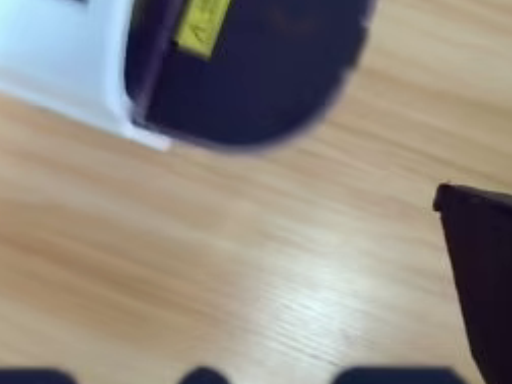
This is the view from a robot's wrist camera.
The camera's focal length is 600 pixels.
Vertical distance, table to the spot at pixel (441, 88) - 0.0 cm.
